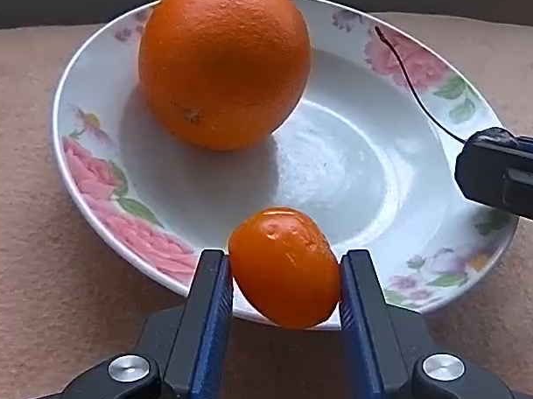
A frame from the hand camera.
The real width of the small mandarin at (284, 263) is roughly 2.2 cm.
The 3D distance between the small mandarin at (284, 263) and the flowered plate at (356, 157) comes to 12.5 cm.
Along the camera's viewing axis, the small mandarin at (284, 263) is 11.0 cm out.
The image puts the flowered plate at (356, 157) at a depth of 23.0 cm.
